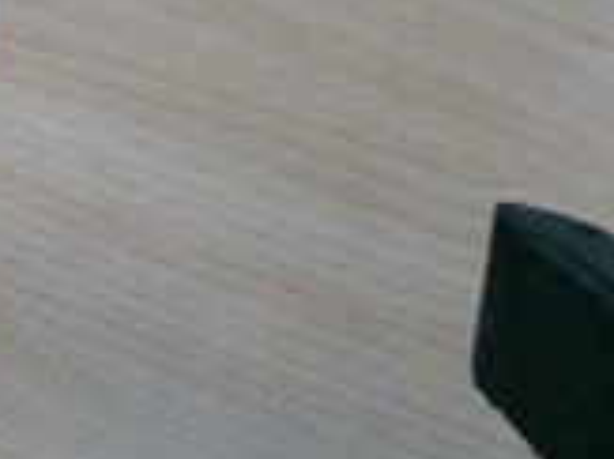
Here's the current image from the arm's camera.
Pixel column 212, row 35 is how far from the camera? 23.0 centimetres.
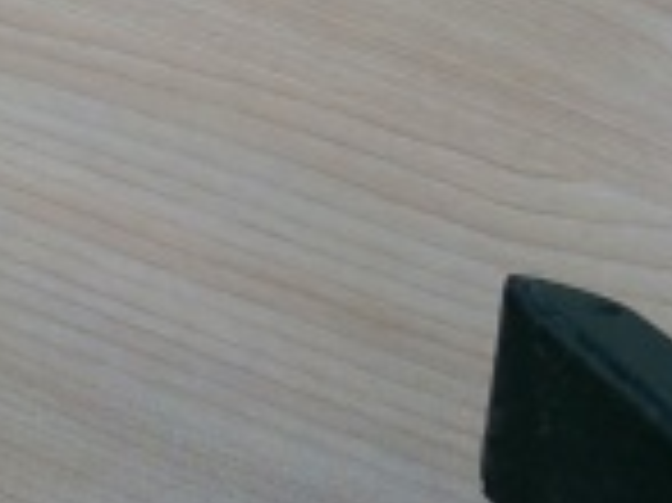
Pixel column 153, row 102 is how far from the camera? 21.7 centimetres.
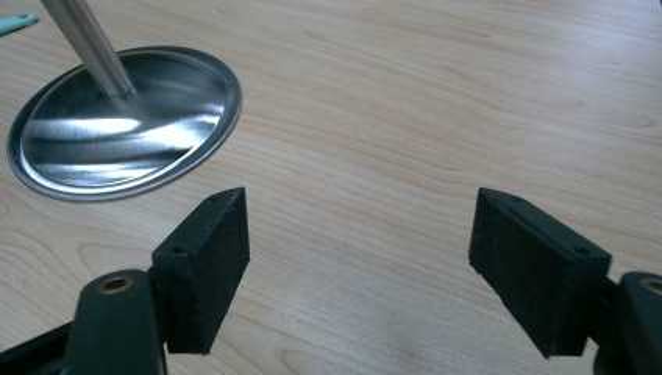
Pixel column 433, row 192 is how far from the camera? 18.9 centimetres.
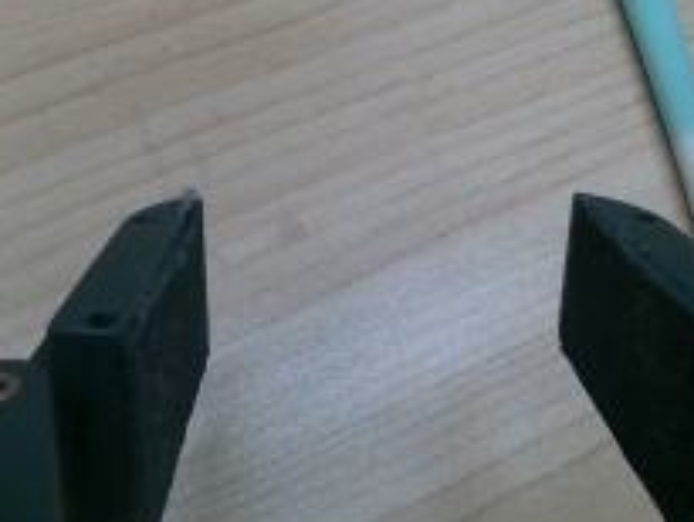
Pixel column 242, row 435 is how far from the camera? 13.3 centimetres.
